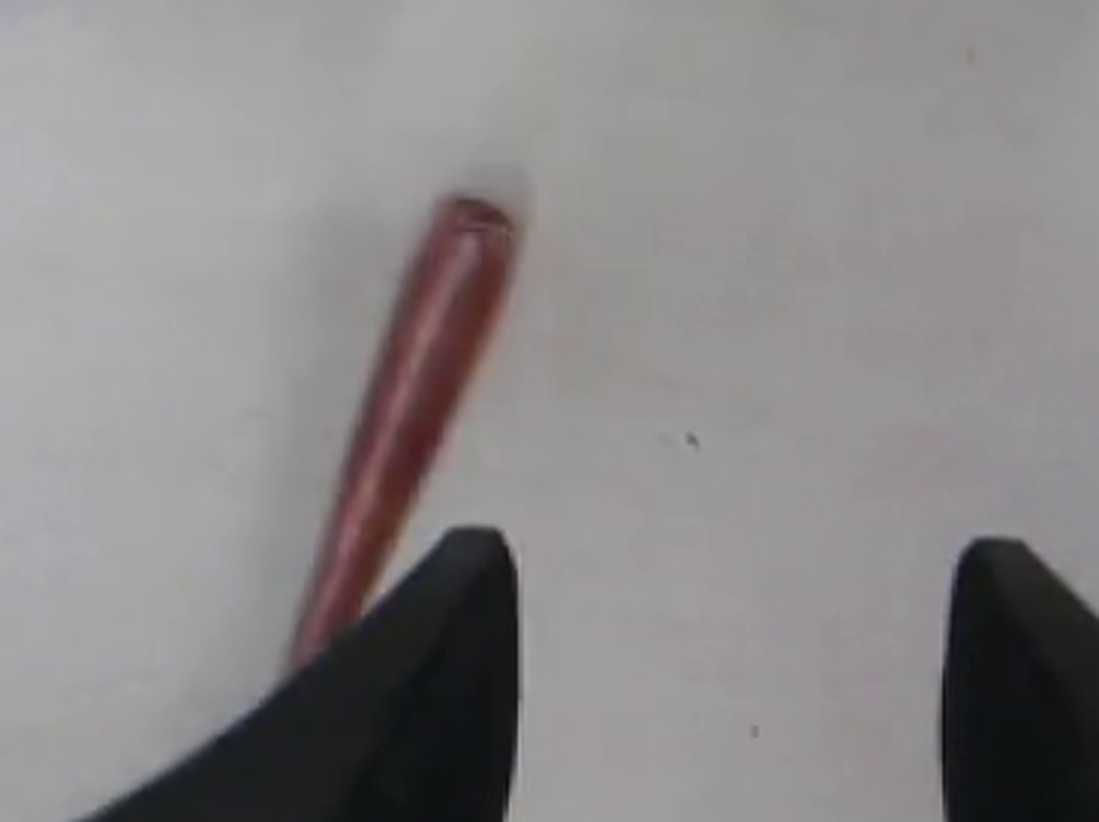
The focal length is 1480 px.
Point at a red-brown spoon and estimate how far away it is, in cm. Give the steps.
Location: (441, 320)
Opposite edges: (359, 422), (435, 452)
Size in pixels = √((435 - 359)² + (452 - 422)²) = 82 px
Real size ≈ 1.3 cm
Depth = focal length · real size / size in pixels = 1480 · 1.3 / 82 = 23.5 cm
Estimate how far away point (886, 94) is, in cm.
23.3
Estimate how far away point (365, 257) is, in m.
0.224
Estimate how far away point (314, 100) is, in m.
0.216
